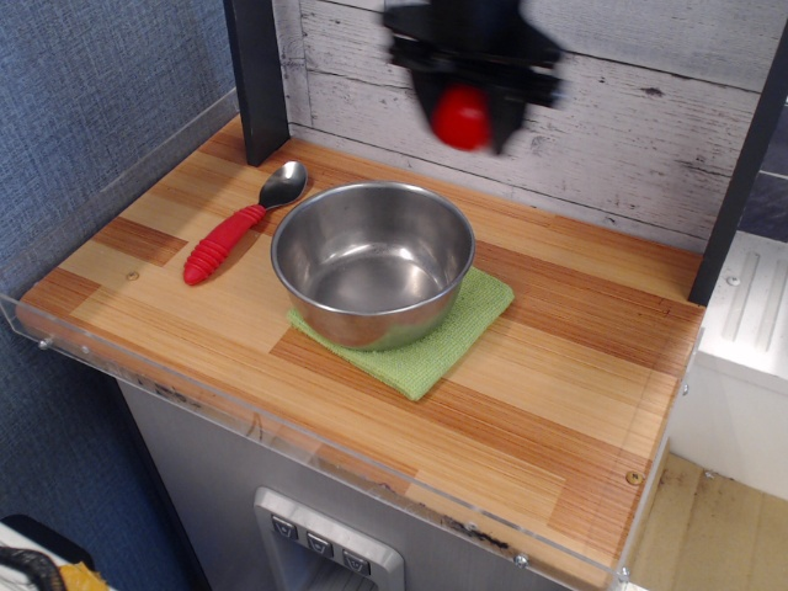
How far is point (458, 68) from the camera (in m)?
0.38
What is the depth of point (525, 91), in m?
0.36
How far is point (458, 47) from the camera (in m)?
0.36
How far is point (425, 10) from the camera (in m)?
0.35
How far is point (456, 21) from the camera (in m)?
0.34
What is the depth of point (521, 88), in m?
0.36
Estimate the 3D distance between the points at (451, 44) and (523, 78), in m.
0.04
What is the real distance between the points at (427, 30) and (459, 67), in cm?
2.7
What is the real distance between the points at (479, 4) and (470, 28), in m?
0.01
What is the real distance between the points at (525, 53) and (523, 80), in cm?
1.8
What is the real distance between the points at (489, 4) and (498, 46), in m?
0.02
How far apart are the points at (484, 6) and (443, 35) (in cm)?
2.4
